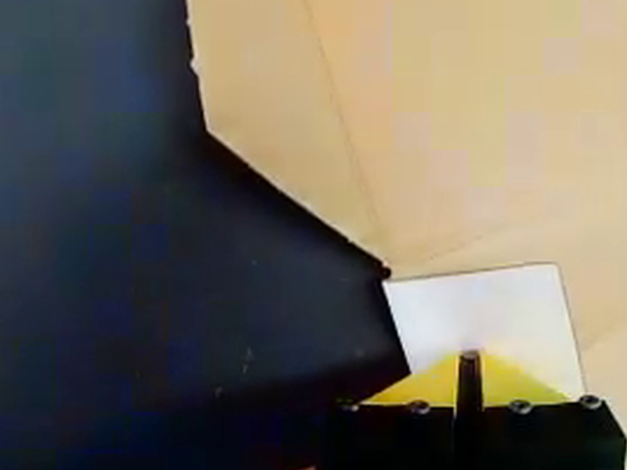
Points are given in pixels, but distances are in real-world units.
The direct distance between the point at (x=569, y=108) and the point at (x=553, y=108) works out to 0.6 centimeters.
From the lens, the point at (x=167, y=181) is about 12.7 centimeters away.
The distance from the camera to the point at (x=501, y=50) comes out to 13.7 centimeters.
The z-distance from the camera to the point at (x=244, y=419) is 11.8 centimeters.
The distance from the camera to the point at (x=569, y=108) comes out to 13.6 centimeters.
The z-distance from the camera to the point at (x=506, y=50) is 13.7 centimeters.
